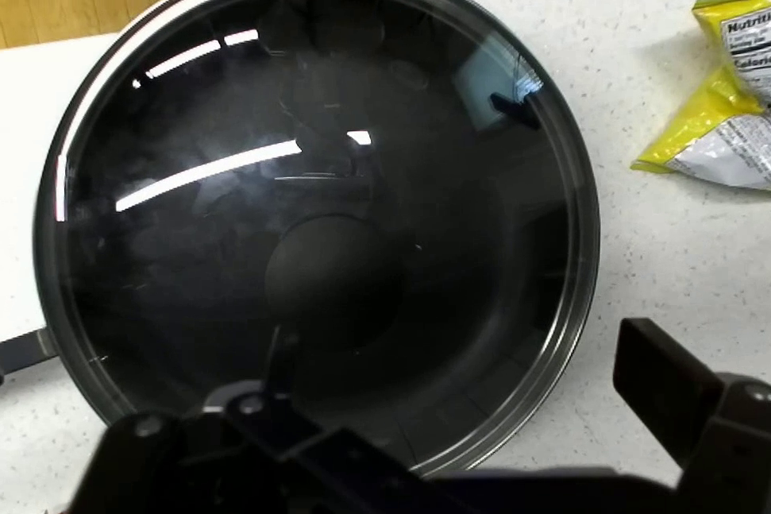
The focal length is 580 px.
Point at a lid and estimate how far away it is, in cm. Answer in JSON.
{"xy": [415, 223], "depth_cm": 33.8}
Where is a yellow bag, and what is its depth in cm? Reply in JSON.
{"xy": [757, 133], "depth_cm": 31.4}
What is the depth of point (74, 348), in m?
0.288
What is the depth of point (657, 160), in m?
0.346
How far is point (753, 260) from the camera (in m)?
0.379
